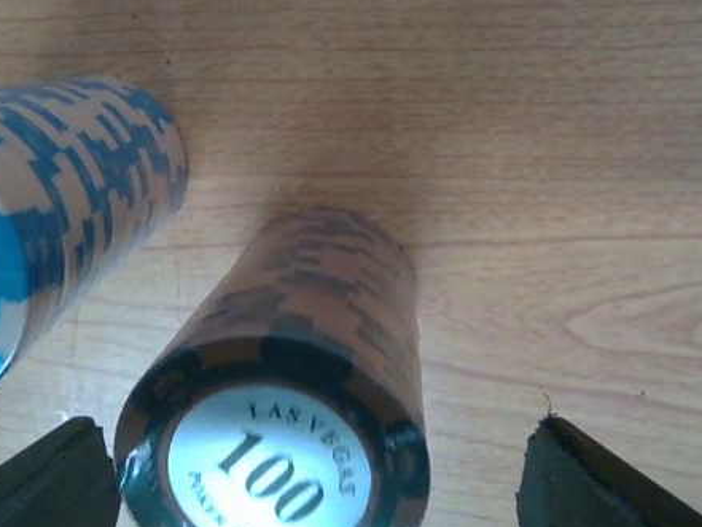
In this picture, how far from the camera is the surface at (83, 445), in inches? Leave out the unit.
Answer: 3.2
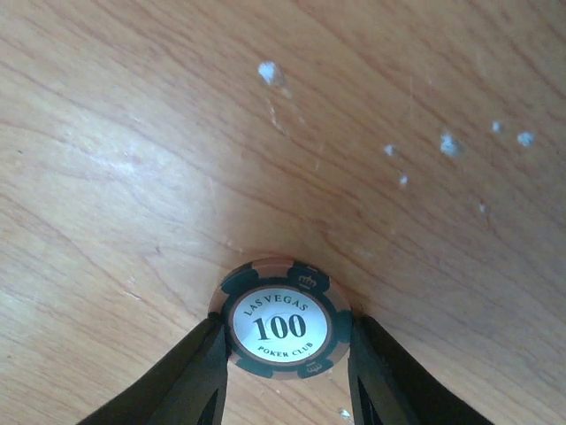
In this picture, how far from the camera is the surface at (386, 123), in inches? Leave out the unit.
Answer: 2.9
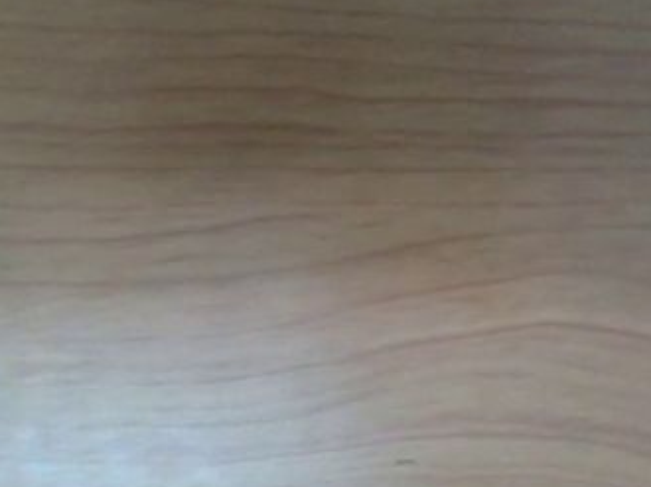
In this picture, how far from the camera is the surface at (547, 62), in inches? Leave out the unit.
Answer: 5.0
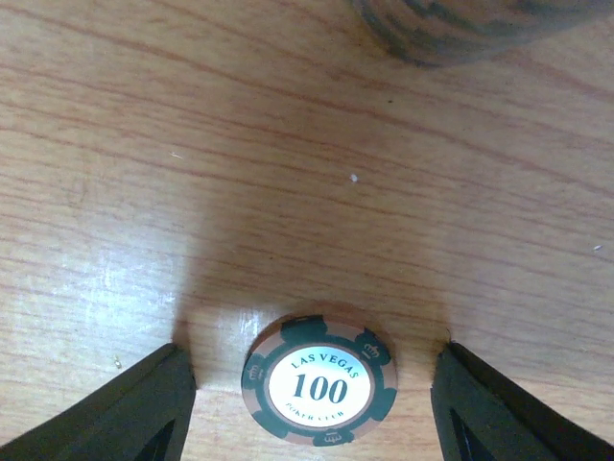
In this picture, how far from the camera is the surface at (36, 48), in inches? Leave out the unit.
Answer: 2.8
